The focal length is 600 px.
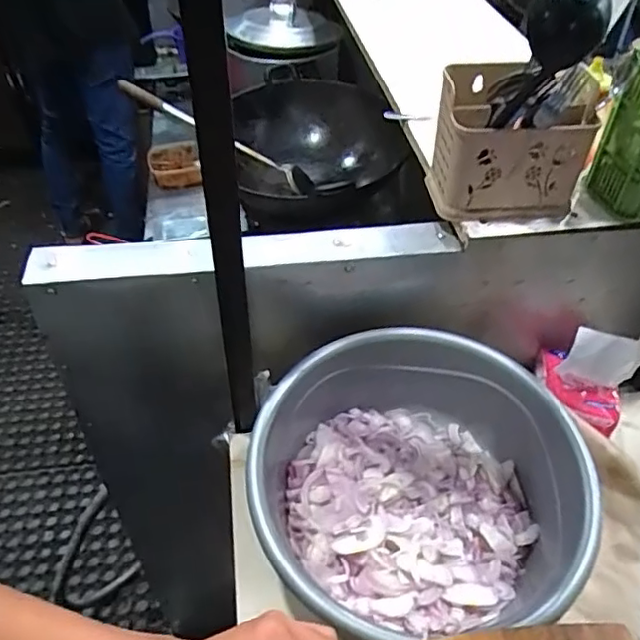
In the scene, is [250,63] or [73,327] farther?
[250,63]

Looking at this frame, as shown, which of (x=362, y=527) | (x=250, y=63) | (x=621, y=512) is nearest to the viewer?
(x=362, y=527)

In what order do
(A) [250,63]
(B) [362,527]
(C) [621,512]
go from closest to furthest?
(B) [362,527] → (C) [621,512] → (A) [250,63]

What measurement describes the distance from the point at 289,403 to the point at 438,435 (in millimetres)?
199

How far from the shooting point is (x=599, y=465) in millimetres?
716

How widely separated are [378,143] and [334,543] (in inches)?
39.71

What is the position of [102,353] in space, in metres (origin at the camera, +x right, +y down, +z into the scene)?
(-0.254, 0.039, 0.701)

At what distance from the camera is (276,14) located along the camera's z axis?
5.224ft

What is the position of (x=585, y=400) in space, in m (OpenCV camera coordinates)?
(0.334, 0.102, 0.748)

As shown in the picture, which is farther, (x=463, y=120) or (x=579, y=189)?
(x=579, y=189)

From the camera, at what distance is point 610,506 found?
69.8cm

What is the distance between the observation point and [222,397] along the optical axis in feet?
2.501

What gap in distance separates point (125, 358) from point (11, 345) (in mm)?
1511

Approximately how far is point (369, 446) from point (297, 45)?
123.7 cm

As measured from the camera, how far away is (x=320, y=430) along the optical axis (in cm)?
72.2

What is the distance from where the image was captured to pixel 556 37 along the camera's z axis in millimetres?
520

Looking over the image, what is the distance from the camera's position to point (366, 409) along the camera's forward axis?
0.744 metres

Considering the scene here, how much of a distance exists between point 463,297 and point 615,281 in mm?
198

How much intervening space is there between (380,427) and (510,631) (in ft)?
0.982

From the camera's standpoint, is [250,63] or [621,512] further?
[250,63]

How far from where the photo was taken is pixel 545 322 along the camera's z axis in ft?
2.580

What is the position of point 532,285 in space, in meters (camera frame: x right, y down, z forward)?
(0.259, -0.042, 0.728)

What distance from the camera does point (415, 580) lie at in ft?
1.948
